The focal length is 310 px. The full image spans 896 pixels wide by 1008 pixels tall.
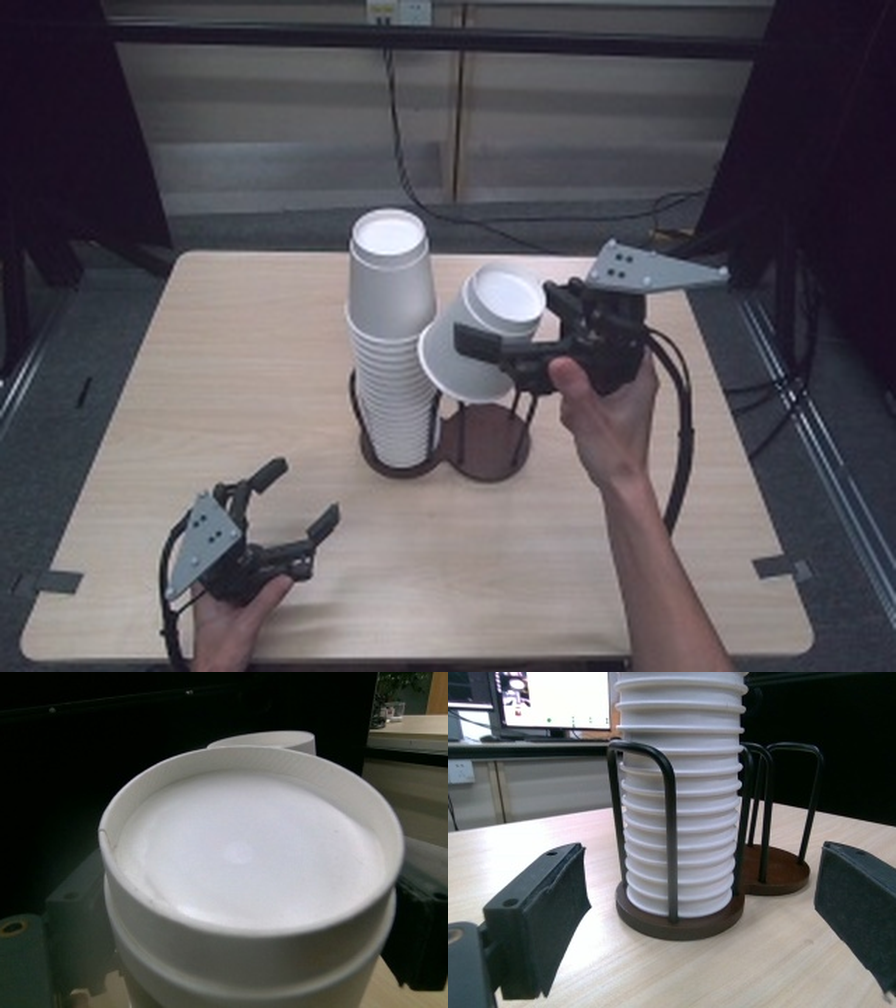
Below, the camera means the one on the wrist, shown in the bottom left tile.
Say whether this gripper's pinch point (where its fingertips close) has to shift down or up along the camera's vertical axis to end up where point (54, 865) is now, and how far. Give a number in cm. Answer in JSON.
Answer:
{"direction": "down", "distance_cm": 9.5}

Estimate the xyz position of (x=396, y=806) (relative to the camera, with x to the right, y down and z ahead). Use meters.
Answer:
(0.832, -0.159, 1.499)

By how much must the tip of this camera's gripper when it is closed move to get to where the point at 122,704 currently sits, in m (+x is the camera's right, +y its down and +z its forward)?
(-0.375, -0.500, 0.977)

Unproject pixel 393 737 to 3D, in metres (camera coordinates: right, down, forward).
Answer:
(0.750, -0.455, 1.369)

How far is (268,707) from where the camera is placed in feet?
4.562

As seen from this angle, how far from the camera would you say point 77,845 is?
3.848 feet

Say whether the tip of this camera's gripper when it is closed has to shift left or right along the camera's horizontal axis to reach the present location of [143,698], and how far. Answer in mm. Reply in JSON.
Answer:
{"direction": "left", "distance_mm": 306}

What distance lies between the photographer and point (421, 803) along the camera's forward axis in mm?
1400

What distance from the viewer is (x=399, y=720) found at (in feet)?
5.386

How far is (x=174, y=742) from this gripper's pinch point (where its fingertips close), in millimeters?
1208

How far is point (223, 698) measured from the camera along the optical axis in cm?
128.0

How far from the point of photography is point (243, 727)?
1365 mm

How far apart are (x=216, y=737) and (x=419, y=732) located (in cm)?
86.3

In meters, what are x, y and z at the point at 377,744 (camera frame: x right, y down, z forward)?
(0.712, -0.447, 1.441)

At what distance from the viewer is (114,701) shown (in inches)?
42.29

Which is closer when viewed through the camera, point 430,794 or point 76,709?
point 76,709

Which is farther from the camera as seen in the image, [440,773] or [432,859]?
[432,859]

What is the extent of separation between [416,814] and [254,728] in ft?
2.764

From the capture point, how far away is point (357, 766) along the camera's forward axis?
3.849 ft

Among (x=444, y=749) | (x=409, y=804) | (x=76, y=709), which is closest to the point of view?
(x=76, y=709)

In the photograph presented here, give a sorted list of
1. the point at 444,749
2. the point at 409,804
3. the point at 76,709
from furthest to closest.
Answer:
the point at 409,804 > the point at 444,749 > the point at 76,709

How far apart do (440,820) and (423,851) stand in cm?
30.8

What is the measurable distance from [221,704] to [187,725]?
0.184 meters

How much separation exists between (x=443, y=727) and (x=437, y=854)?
0.606m

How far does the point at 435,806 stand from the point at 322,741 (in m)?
0.609

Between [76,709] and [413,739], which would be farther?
[413,739]

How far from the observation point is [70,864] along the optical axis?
1188mm
